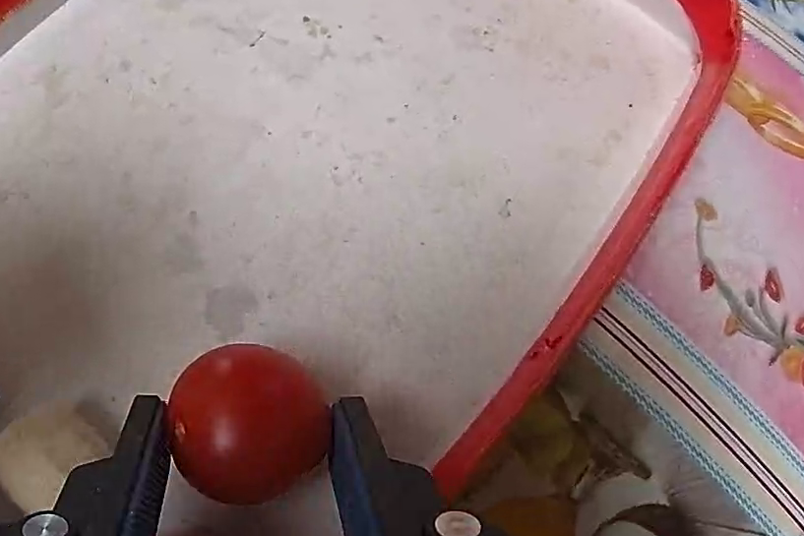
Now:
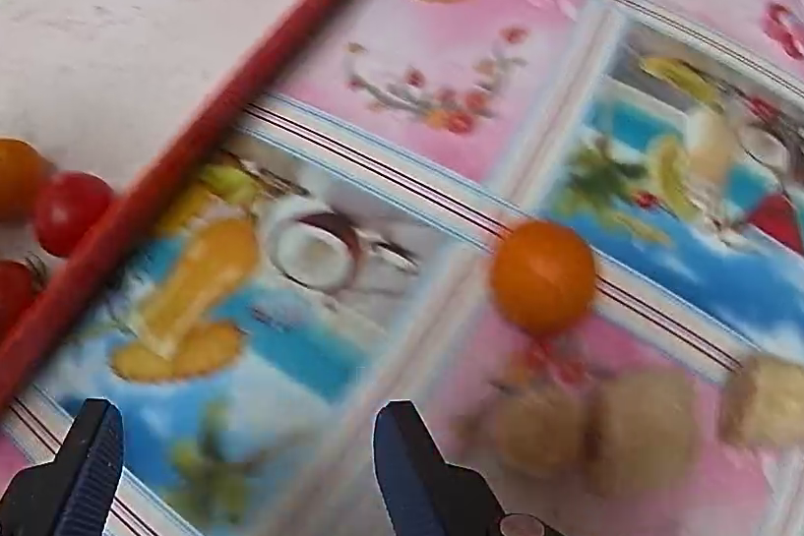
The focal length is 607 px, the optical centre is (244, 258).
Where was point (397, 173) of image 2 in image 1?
[747, 450]
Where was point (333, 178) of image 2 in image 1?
[678, 449]
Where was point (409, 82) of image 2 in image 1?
[767, 290]
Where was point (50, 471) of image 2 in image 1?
on the gripper
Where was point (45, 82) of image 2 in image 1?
[219, 144]
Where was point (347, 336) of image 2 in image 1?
out of view
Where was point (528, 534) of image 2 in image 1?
on the gripper
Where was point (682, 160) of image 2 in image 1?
out of view
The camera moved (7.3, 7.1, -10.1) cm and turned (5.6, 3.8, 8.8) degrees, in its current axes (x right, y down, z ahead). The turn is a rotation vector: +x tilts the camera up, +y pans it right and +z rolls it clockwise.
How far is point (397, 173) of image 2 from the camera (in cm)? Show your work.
In image 1: (747, 450)
Lens distortion: too large to triangulate
Depth by eye ~ 21.4 cm
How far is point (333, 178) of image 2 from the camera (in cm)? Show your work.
In image 1: (678, 449)
Lens distortion: too large to triangulate
Depth by eye ~ 21.9 cm
